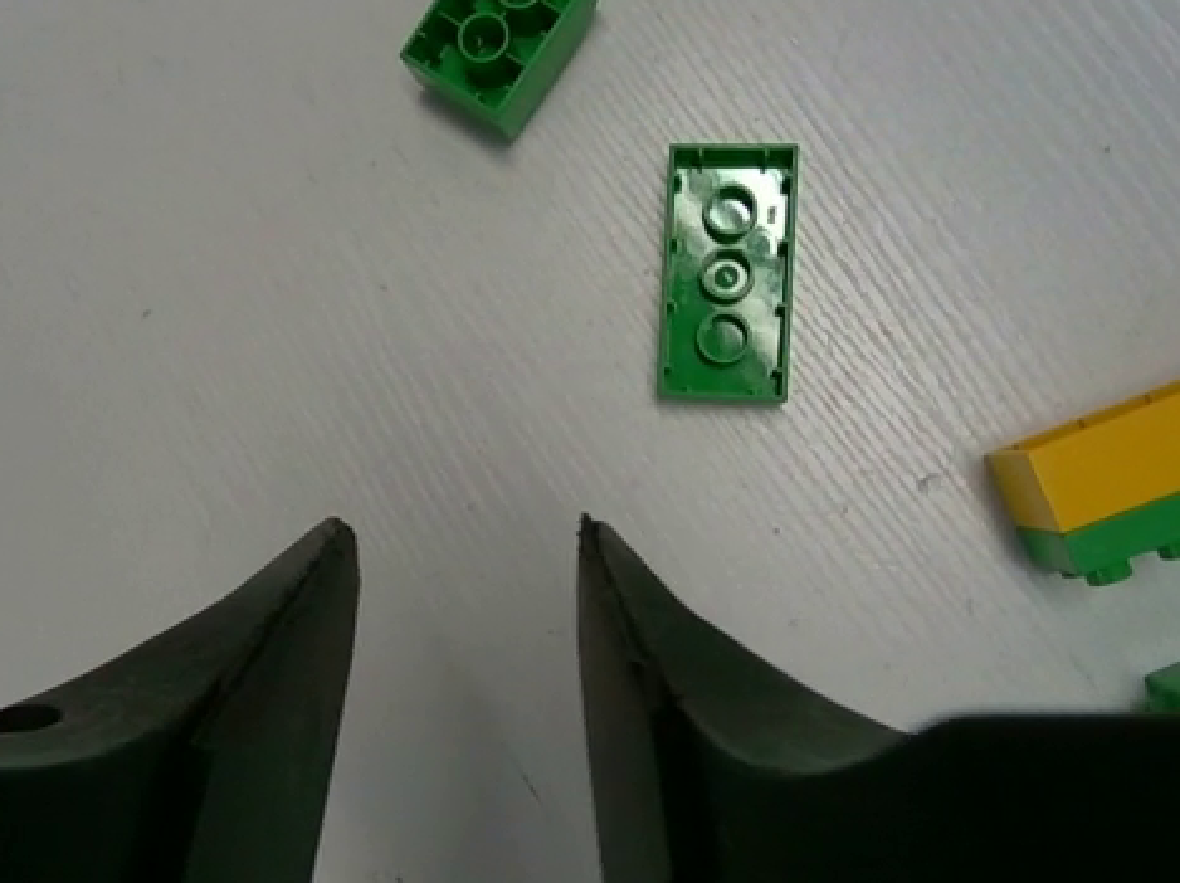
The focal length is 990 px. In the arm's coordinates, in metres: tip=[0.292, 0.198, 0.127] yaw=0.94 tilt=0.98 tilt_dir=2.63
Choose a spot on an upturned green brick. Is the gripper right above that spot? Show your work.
Upturned green brick: at (728, 272)
Going straight down, the gripper lands at: (557, 531)
Offset right in the picture ≈ 0.045 m
Offset up in the picture ≈ 0.066 m
Picture right, in the arm's axes = (cos(yaw), sin(yaw)) = (cos(0.94), sin(0.94)) = (0.590, 0.808)
Picture up, in the arm's axes = (-sin(yaw), cos(yaw)) = (-0.808, 0.590)
Move = offset right * picture right + offset up * picture up = 0.045 * (0.590, 0.808) + 0.066 * (-0.808, 0.590) = (-0.027, 0.075) m
Goal = tip + move = (0.292, 0.198) + (-0.027, 0.075) = (0.265, 0.273) m
Distance to move = sqrt((-0.027)^2 + 0.075^2) = 0.080 m
Lined up (within 0.02 m)? 0.080 >= 0.02, so no
